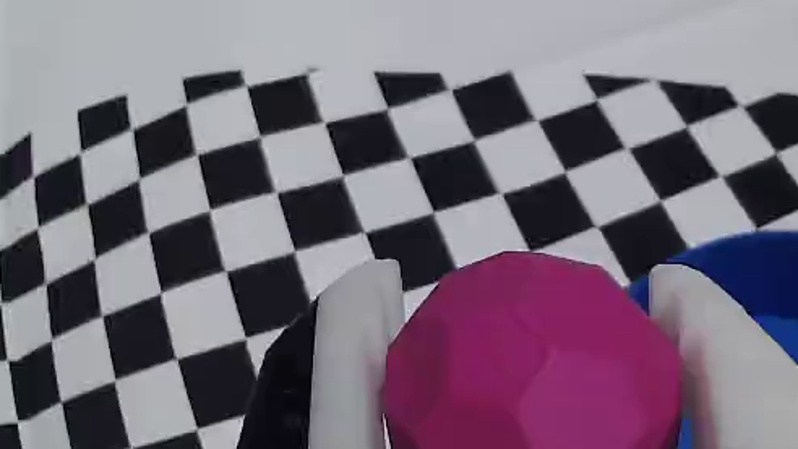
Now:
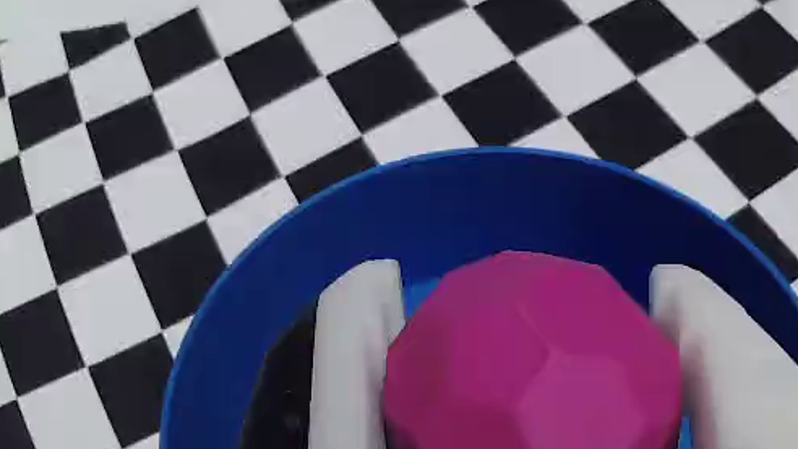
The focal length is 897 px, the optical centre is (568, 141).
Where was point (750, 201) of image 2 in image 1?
out of view
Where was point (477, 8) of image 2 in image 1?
[746, 109]
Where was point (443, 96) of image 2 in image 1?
[723, 177]
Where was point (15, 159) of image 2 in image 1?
[339, 181]
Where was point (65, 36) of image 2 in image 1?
[380, 76]
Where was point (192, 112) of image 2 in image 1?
[513, 163]
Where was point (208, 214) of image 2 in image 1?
[530, 250]
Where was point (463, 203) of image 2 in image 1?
[764, 267]
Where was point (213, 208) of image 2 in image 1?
[534, 245]
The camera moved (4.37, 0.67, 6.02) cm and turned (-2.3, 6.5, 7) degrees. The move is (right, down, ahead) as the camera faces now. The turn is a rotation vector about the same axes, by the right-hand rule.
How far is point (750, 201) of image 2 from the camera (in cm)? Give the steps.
In image 1: out of view, so can't triangulate
Estimated depth ≈ 18.4 cm
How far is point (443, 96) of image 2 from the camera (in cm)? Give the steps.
In image 1: (723, 177)
Lens distortion: small
Corrected for the turn = (723, 177) rotated by (2.3, -6.5, -7) degrees = (621, 128)
Shift in x = 621 - 443 = 178 px
Pixels from centre = 621 - 568 = 53 px
Depth = (focal length · move right - pixels from centre · move ahead) / shift = (897 · 4.37 - 53 · 6.02) / 178 = (3919.89 - 319.06) / 178 = 3600.83 / 178 = 20.2 cm
